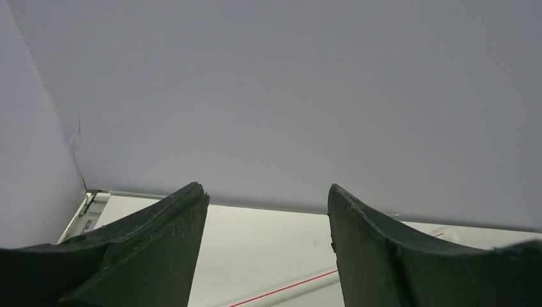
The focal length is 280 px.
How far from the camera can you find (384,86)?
448 mm

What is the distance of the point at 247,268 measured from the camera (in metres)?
0.51

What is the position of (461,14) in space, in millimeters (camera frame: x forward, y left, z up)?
(379, -257, 197)

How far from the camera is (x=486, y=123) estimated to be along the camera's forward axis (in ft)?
1.65

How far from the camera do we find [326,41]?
0.40 meters

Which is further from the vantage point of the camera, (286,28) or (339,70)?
(339,70)

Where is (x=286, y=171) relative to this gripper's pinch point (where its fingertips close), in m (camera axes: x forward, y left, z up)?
(0.417, -0.027, -0.014)

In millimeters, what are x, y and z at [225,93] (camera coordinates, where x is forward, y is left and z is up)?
(451, 79, 104)

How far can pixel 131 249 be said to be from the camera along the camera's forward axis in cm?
7.5

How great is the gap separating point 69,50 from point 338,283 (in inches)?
23.35

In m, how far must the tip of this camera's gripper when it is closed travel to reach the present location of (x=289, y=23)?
0.31

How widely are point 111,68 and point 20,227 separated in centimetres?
27.8

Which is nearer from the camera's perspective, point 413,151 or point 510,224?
point 413,151

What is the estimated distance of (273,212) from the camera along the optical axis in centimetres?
62.3

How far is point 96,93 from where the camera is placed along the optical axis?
447 millimetres

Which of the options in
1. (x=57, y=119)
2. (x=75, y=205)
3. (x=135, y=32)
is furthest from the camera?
(x=75, y=205)

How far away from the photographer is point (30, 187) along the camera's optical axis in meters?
0.43

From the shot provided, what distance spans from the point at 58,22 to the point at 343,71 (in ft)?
1.35

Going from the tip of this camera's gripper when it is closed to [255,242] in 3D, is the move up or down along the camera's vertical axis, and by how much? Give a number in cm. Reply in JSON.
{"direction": "down", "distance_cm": 15.5}

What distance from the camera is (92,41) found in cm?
39.3

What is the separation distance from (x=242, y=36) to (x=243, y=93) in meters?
0.09

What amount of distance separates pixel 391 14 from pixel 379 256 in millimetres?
400

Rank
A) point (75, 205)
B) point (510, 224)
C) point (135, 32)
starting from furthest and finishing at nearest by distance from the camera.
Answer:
point (510, 224) > point (75, 205) > point (135, 32)

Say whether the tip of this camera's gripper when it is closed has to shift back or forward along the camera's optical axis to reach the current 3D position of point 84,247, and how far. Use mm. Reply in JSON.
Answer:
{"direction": "back", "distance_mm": 87}

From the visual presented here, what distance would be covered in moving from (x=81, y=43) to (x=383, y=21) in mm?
430

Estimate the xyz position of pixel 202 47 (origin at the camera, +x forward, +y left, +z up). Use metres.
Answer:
(0.402, 0.105, 0.160)
